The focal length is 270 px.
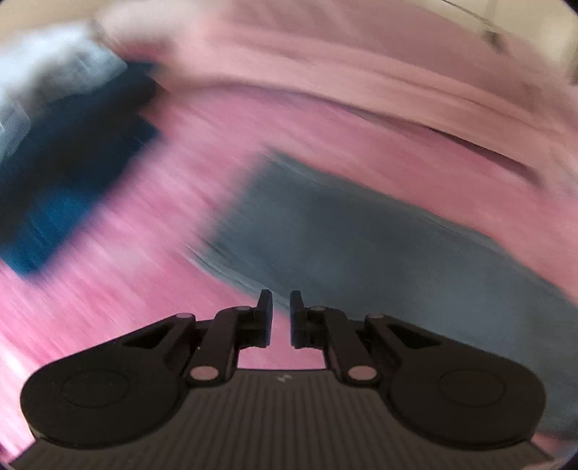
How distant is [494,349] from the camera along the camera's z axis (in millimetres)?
184

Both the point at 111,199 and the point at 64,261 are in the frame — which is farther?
the point at 111,199

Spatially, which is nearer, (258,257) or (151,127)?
(258,257)

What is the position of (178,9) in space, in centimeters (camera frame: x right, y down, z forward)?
(-19.7, -40.8, 34.5)

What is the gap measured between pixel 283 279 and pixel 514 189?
0.400 metres

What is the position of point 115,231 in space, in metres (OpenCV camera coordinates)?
(-0.164, 0.001, 0.224)

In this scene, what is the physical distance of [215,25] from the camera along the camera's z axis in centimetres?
29.1

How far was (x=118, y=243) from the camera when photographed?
0.712 feet

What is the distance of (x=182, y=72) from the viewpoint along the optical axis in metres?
0.334

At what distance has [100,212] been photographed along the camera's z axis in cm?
23.5

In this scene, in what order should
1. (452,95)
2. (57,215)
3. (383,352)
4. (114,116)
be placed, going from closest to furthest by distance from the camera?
(383,352)
(57,215)
(114,116)
(452,95)

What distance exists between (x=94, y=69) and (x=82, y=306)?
0.222 metres

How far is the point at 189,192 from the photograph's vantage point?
0.845 feet

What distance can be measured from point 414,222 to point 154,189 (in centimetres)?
27.5

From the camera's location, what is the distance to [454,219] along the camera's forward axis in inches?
10.59

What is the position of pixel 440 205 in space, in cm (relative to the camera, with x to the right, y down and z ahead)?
(18.2, -2.8, 27.8)

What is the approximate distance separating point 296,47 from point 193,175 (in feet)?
0.723

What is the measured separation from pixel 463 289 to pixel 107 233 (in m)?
0.353

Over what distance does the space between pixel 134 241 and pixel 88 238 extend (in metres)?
0.056

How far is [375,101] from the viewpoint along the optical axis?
1.108 feet

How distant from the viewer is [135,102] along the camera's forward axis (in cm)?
24.3

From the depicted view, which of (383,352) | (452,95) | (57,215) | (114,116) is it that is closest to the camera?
(383,352)

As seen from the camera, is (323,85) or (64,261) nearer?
(64,261)
